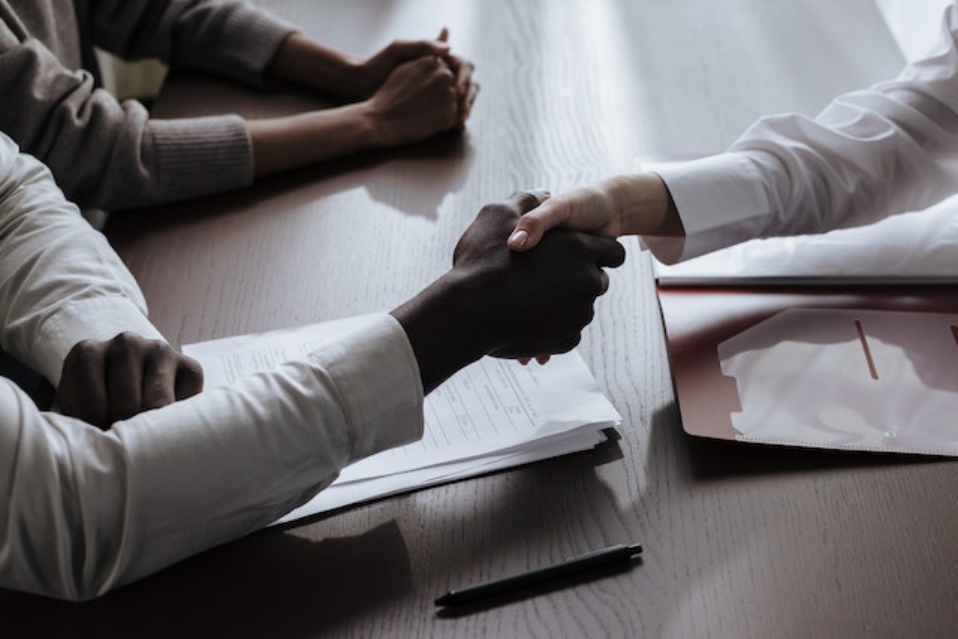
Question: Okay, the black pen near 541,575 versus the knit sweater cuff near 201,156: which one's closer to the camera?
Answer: The black pen.

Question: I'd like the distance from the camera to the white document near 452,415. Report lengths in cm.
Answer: 103.6 cm.

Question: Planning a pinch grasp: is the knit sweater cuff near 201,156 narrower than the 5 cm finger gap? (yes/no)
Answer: No.

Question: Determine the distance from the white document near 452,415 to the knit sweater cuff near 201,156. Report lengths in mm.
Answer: 373 mm.

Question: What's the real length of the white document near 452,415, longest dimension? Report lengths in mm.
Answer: 272 mm.

